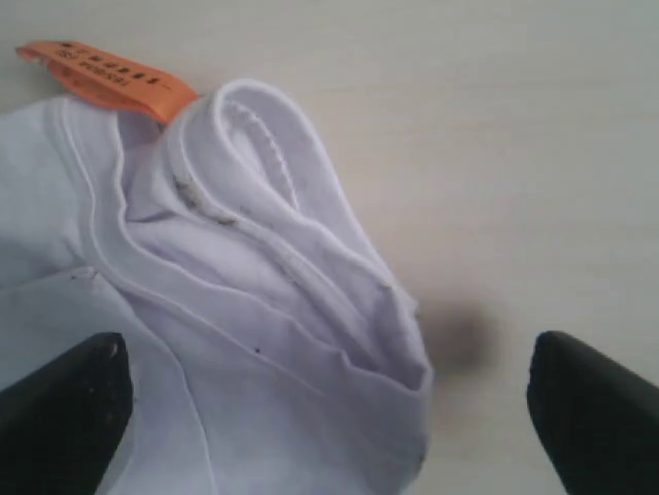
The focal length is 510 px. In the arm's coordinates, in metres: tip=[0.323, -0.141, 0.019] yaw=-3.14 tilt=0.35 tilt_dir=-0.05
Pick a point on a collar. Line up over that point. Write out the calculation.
Collar: pixel (300, 237)
Where the gripper would land: (358, 328)
Offset right in the image ≈ -0.016 m
Offset up in the image ≈ 0.026 m
Image right, in the arm's axes = (cos(yaw), sin(yaw)) = (cos(-3.14), sin(-3.14)) = (-1.000, -0.002)
Image up, in the arm's axes = (-sin(yaw), cos(yaw)) = (0.002, -1.000)
Move = offset right * image right + offset up * image up = -0.016 * (-1.000, -0.002) + 0.026 * (0.002, -1.000) = (0.016, -0.026) m
Goal = tip + move = (0.323, -0.141) + (0.016, -0.026) = (0.339, -0.167) m
Distance to move = sqrt(0.016^2 + (-0.026)^2) = 0.031 m
Already lined up (within 0.02 m)? 0.031 >= 0.02, so no
